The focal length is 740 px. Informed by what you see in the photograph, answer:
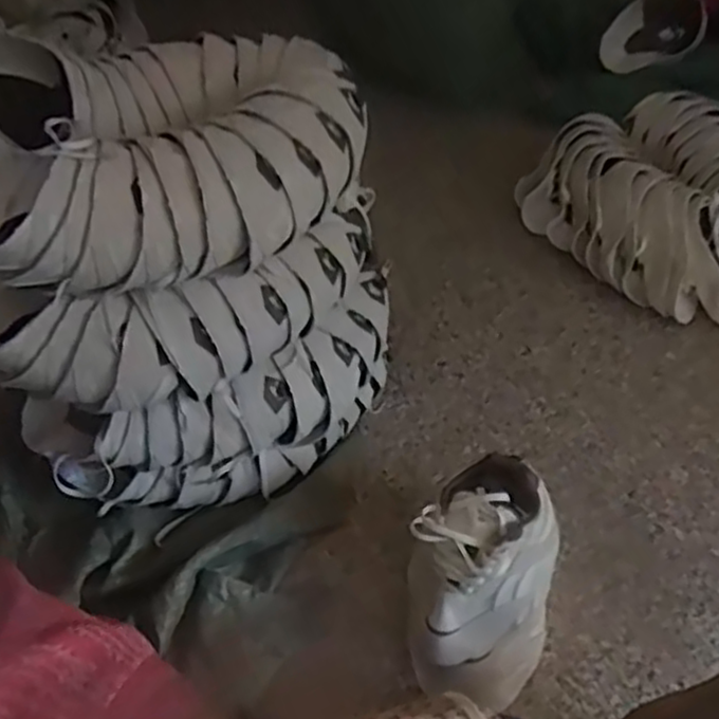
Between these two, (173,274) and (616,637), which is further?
(616,637)

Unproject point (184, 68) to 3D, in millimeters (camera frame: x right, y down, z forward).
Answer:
(-196, -325, 853)

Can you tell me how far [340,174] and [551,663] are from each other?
0.581 metres

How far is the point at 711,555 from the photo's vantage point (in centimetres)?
88.1

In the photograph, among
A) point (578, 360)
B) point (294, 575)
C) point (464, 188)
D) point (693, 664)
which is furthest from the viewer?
point (464, 188)

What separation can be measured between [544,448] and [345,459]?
27.7 centimetres

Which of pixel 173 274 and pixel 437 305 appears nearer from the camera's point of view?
pixel 173 274

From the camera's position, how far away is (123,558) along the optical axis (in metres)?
0.926

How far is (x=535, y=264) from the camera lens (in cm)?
126.8

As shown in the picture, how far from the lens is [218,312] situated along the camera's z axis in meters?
0.771

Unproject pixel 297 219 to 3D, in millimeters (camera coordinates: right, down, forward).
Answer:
(-60, -137, 736)

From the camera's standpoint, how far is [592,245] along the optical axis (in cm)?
120.8

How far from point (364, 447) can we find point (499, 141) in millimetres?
703

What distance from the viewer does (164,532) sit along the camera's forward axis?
951mm

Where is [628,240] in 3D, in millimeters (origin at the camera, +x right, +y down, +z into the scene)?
(426, -187, 1168)

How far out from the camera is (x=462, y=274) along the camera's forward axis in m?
1.266

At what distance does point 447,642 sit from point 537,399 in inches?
16.42

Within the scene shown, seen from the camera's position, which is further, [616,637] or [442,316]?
[442,316]

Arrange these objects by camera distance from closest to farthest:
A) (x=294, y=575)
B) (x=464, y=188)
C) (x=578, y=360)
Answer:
(x=294, y=575), (x=578, y=360), (x=464, y=188)

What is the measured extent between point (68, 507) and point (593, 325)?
2.678 ft

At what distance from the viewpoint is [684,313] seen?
1.121 m

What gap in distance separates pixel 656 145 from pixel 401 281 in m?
0.518

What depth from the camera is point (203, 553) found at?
884 mm
